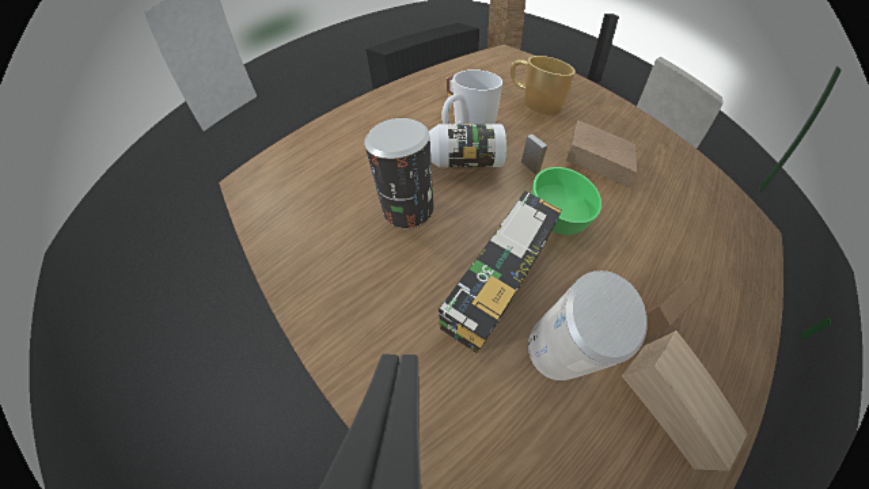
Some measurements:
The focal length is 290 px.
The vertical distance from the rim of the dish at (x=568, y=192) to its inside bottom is 2.8 cm.
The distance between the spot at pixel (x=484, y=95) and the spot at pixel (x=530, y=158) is 11.4 cm.
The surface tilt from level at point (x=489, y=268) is 0 degrees.
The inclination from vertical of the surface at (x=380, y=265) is 90 degrees.
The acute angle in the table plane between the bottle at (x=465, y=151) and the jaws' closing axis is 0 degrees.
